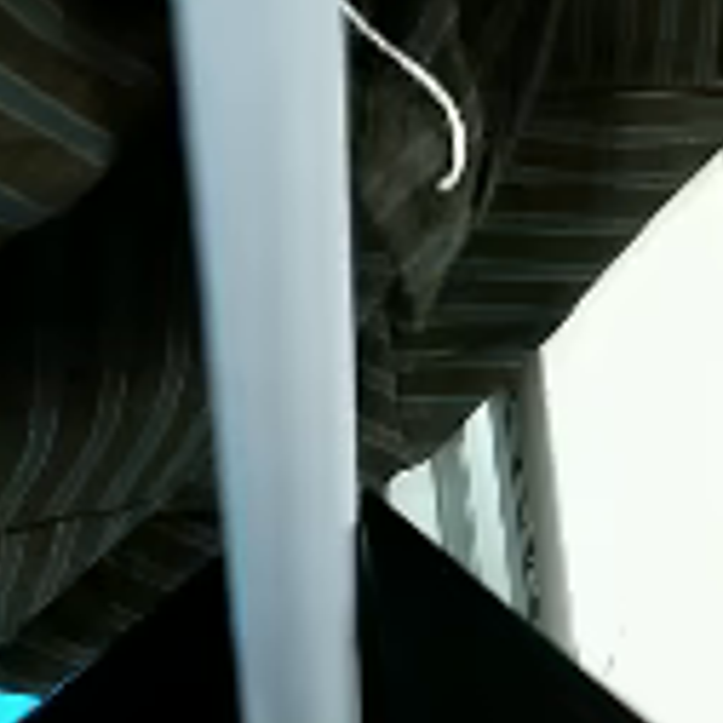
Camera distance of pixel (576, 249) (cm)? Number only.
32.9
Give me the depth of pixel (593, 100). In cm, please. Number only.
32.8
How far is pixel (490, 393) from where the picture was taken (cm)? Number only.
32.4
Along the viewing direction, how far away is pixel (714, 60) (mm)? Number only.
340
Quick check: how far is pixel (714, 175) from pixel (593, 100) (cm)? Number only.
4.5
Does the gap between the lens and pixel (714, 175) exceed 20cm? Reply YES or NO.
YES
